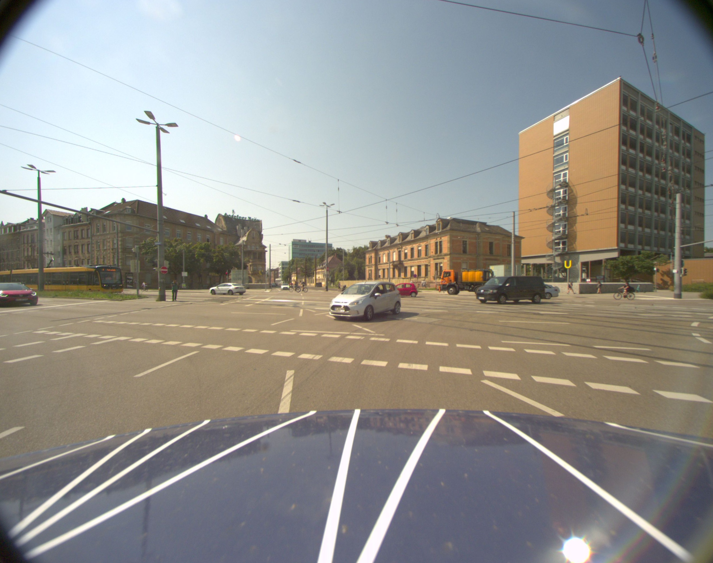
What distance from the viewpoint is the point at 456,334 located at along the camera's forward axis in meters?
7.90

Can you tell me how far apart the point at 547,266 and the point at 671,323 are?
55811mm

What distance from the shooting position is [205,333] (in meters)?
8.24

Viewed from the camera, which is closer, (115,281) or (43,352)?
(43,352)

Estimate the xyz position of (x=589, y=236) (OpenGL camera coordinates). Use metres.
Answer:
(45.46, 9.35, -49.09)

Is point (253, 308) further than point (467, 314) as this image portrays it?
Yes

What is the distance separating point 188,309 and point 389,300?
11.9m

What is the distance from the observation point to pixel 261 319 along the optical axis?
10.9 m

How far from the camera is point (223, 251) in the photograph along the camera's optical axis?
61.1m

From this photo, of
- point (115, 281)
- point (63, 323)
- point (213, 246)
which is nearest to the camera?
point (63, 323)

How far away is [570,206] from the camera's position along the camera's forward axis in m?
52.0

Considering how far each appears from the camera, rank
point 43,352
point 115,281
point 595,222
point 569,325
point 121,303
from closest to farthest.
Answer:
point 43,352 → point 569,325 → point 121,303 → point 115,281 → point 595,222

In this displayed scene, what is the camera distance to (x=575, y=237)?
51212mm

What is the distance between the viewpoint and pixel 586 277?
49821 mm

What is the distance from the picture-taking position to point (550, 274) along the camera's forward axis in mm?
56602

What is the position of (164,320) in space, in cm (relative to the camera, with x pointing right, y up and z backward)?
(-863, -161, -1120)

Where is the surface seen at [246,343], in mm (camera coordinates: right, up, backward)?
(-3044, -1614, -6845)

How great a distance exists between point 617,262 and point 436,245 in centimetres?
3118

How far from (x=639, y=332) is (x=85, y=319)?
22149 millimetres

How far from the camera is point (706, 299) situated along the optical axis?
2526 centimetres

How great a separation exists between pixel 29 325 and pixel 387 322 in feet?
48.7

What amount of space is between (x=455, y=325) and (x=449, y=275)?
22441 mm

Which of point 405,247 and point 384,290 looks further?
point 405,247
